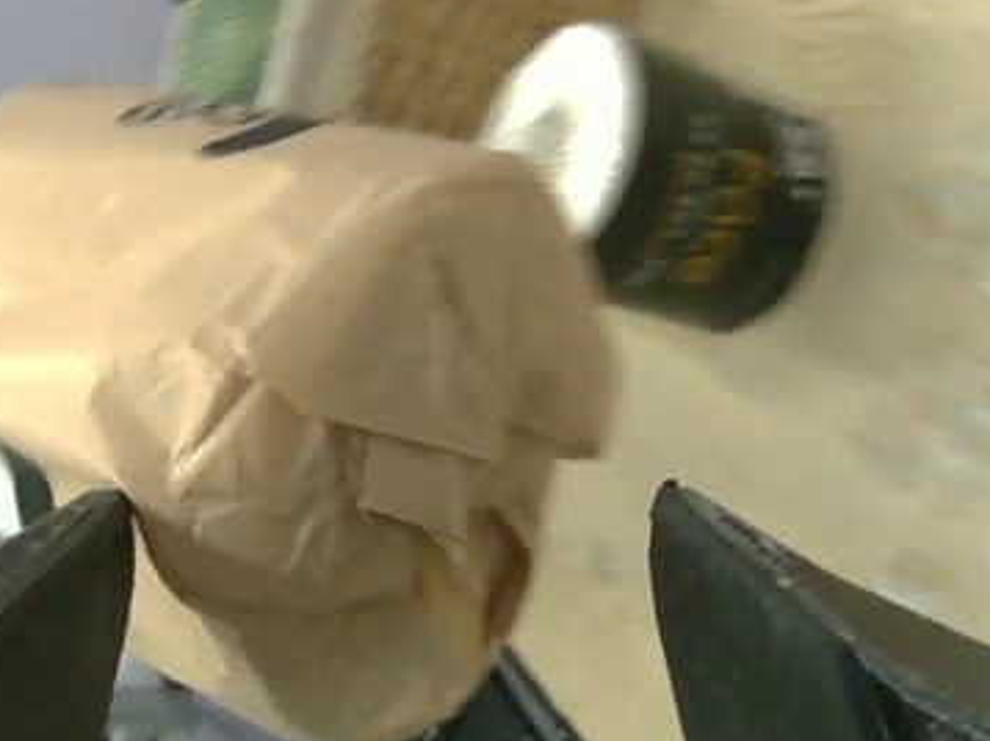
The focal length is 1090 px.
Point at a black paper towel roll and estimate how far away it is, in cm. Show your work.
Pixel: (695, 183)
Endpoints: (493, 103), (806, 256)
Size in pixels = sqrt((806 - 493)**2 + (256 - 103)**2) = 348 px
True size ~ 13.7 cm
Distance = focal length * true size / size in pixels = 1090 * 13.7 / 348 = 42.9 cm
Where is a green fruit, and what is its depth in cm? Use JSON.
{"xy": [233, 15], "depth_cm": 50.9}
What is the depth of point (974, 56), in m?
0.366
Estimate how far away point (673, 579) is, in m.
0.136
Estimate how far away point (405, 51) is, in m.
0.515
